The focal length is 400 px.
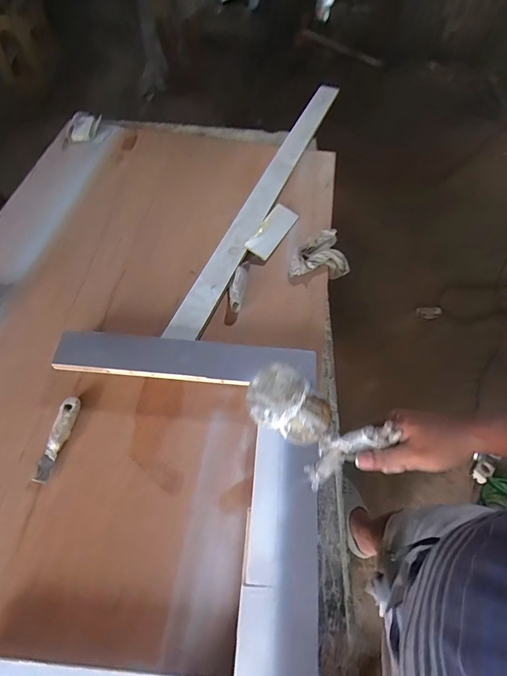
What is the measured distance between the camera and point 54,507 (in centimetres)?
67.2

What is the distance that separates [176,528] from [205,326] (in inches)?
15.11

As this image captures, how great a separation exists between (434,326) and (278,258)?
1.128 metres

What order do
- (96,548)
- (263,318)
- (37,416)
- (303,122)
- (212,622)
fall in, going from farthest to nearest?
(303,122), (263,318), (37,416), (96,548), (212,622)

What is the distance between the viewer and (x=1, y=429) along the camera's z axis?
2.371ft

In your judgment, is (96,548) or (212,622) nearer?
(212,622)

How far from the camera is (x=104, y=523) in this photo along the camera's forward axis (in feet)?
2.173

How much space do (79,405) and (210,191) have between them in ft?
2.020

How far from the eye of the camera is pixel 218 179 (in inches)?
41.78

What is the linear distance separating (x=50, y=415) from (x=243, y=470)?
36.3 cm

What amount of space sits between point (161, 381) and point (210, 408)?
105mm

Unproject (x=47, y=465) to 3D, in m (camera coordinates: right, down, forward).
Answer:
(-0.350, 0.217, 0.687)

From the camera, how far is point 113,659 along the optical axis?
551mm

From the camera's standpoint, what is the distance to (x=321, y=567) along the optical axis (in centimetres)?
62.9

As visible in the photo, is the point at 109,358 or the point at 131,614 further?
the point at 109,358

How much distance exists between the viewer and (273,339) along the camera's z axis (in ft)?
2.838

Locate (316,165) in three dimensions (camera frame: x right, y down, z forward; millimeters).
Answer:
(175, -476, 1114)

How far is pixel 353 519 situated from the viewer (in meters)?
1.280

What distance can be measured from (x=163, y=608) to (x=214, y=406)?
320 mm

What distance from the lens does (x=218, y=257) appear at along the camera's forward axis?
0.951m

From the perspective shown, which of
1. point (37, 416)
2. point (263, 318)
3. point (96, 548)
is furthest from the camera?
point (263, 318)

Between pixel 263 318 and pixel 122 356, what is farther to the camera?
pixel 263 318

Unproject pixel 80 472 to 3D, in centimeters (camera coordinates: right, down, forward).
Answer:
(-30.1, 23.4, 70.1)
